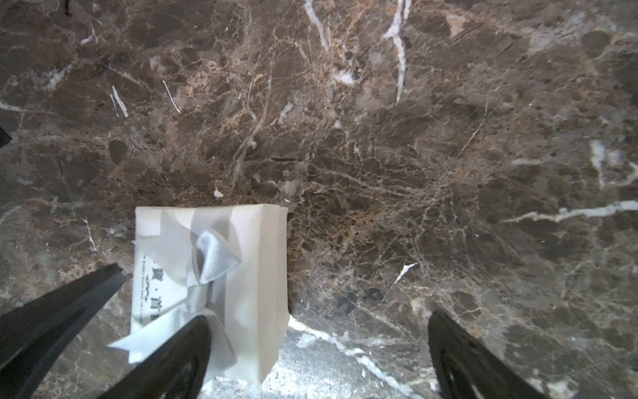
Along the camera's viewing axis, point x=253, y=228 is 0.104 m out.
The camera sees point x=445, y=327 at a depth of 0.083 m.
Of point x=550, y=87 and point x=192, y=16, nearest the camera position is point x=550, y=87.
The distance between the lens and point x=199, y=336 is 0.088 m.
Looking through the camera, point x=147, y=116 is about 0.167 m away.
